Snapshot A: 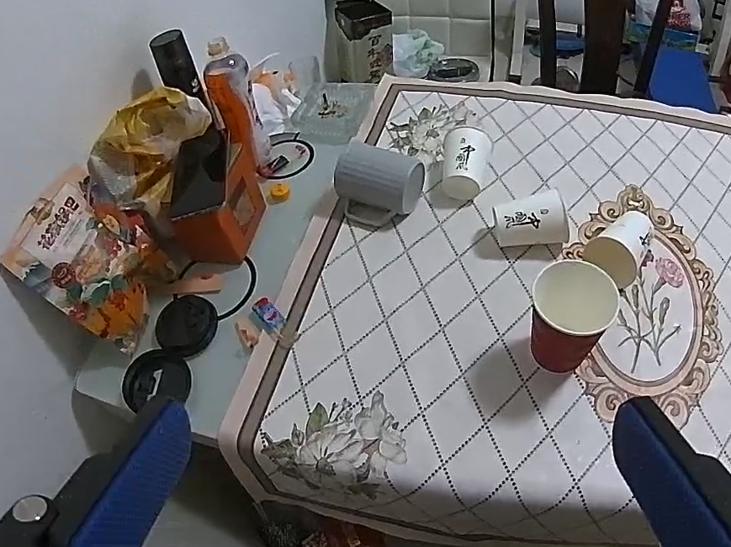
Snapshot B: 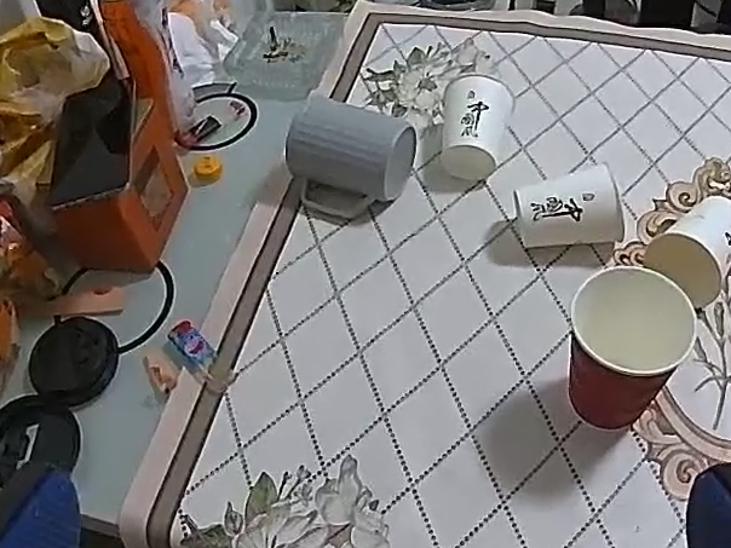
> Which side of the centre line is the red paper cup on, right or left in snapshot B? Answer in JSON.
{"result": "right"}
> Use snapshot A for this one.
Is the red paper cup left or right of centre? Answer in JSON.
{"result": "right"}
